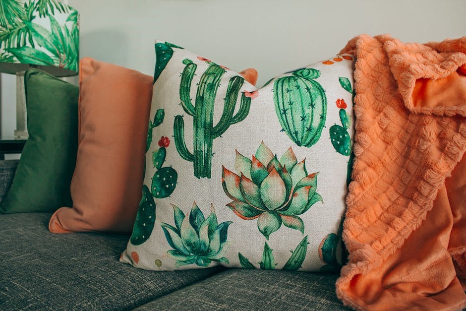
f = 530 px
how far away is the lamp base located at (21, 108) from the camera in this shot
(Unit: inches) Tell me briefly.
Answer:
The lamp base located at (21, 108) appears at a camera distance of 72.1 in.
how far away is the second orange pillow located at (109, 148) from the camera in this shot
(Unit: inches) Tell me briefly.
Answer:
The second orange pillow located at (109, 148) appears at a camera distance of 45.1 in.
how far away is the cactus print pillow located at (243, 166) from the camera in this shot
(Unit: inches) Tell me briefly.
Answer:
The cactus print pillow located at (243, 166) appears at a camera distance of 37.2 in.
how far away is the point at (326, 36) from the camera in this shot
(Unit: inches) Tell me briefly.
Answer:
The point at (326, 36) appears at a camera distance of 56.1 in.
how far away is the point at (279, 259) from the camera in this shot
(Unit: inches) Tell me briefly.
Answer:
The point at (279, 259) appears at a camera distance of 37.4 in.
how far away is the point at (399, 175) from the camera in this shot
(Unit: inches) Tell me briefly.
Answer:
The point at (399, 175) appears at a camera distance of 38.1 in.
